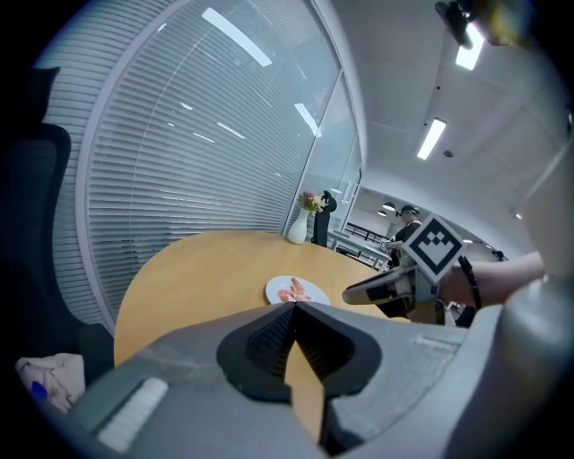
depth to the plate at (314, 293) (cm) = 31.0
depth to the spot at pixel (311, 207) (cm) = 67.9
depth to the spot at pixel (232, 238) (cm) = 48.5
